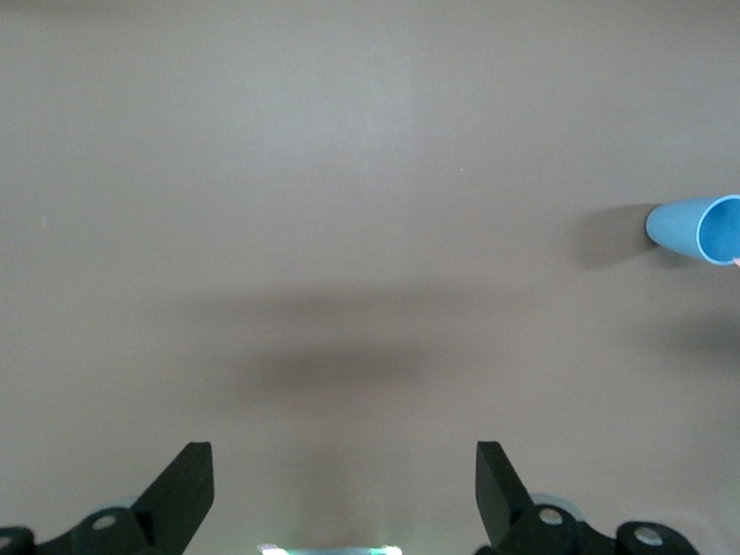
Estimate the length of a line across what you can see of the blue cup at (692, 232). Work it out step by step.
Actual span ≈ 6.8 cm
Opposite edges: (692, 199), (692, 257)
Apparent span = 257 - 199 = 58 px
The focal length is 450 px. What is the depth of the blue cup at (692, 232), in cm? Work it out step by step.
Distance from the camera = focal length * actual span / apparent span = 450 * 6.8 / 58 = 52.8 cm
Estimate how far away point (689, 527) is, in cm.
69.4
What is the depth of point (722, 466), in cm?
67.3
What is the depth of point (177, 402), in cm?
57.7
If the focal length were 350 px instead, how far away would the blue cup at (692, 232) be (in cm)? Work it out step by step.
Distance from the camera = focal length * actual span / apparent span = 350 * 6.8 / 58 = 41.0 cm
